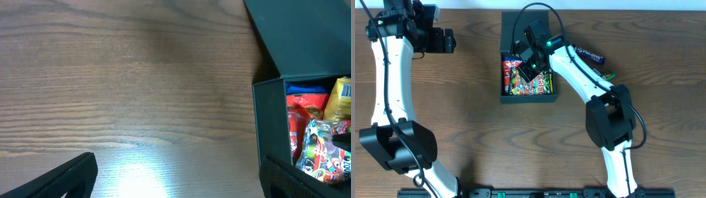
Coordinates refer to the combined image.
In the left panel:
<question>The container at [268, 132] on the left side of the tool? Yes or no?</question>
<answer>no</answer>
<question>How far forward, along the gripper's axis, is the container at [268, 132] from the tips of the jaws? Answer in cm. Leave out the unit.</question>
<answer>17.2</answer>
